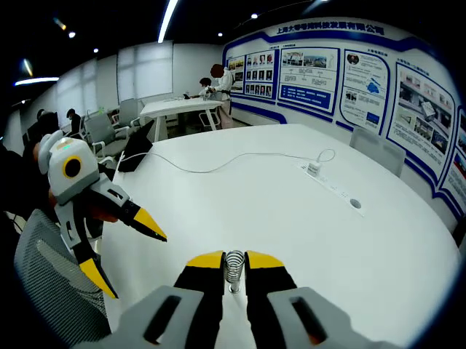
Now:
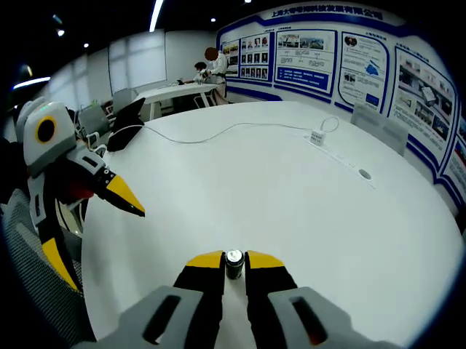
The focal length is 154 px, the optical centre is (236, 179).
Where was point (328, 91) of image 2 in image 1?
[329, 110]
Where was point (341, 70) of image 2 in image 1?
[343, 89]
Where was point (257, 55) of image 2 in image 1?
[262, 72]
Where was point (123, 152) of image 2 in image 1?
[134, 174]
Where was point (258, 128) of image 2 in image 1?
[260, 158]
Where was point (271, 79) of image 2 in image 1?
[275, 97]
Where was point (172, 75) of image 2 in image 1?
[178, 88]
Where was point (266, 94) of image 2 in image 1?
[269, 112]
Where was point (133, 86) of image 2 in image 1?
[140, 97]
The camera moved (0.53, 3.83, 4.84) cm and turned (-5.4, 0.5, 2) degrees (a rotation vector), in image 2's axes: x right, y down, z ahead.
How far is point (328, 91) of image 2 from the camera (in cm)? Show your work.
Match in image 1: (329, 110)
Lens distortion: too large to triangulate
Estimated depth ≈ 162.2 cm
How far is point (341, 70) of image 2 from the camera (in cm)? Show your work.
Match in image 1: (343, 89)
Lens distortion: too large to triangulate
Estimated depth ≈ 126.5 cm
